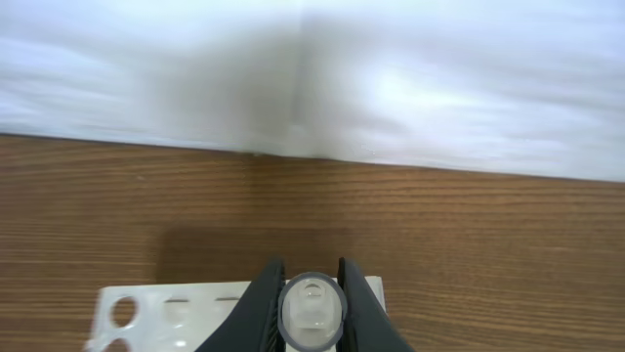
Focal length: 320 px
Question: Tell me the distance from the viewpoint to the spot at pixel 459,282. (Unit: cm)
Answer: 31.3 cm

Question: How far away does the spot at pixel 479,103 sit from the point where this was shot, in cm?
Answer: 27.0 cm

Question: Estimate how far from the lens the spot at pixel 29,80 is. (Unit: cm)
Answer: 26.6 cm

Question: How far does the spot at pixel 429,200 lie from the point of view of this shot, in cm?
Answer: 34.7 cm

Question: How far from the camera would you say the spot at pixel 244,167 is, in cm?
Answer: 33.9 cm

Question: What's the distance between the spot at pixel 479,103 and the spot at pixel 29,80, in cm?
Answer: 37.9 cm

Question: From where this photo was taken, how far away is the spot at pixel 553,128, in cm?
Answer: 29.5 cm

